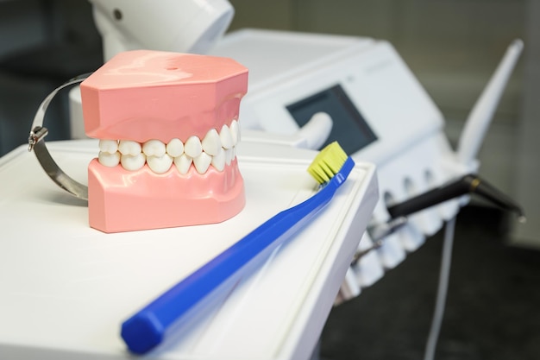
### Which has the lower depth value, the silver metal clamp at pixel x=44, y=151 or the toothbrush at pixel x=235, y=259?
Pretty sure it's the toothbrush.

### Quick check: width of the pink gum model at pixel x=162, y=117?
That'd be about 6.2 centimetres.

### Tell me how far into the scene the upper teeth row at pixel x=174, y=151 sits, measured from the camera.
The camera is 48.3 centimetres from the upper teeth row at pixel x=174, y=151.

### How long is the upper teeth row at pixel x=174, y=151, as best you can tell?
About 5.6 centimetres, I think.

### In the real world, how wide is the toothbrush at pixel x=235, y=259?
1.1 centimetres wide.

